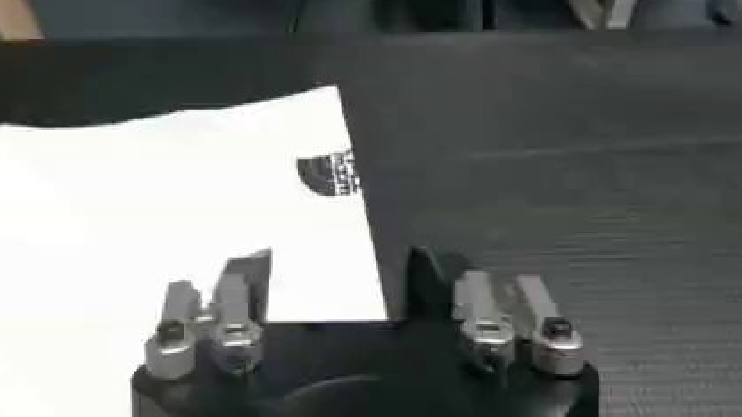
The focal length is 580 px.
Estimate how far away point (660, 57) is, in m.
0.304
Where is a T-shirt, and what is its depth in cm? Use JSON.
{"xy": [134, 216], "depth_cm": 25.4}
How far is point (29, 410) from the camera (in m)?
0.195
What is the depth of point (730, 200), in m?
0.235
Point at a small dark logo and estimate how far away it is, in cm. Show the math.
Position in the image: (329, 173)
Edge pixels: (302, 180), (355, 171)
Size in the image = √((355 − 302)² + (180 − 171)²) = 54 px
True size ≈ 2.4 cm
Depth = focal length × true size / size in the image = 580 × 2.4 / 54 = 25.8 cm
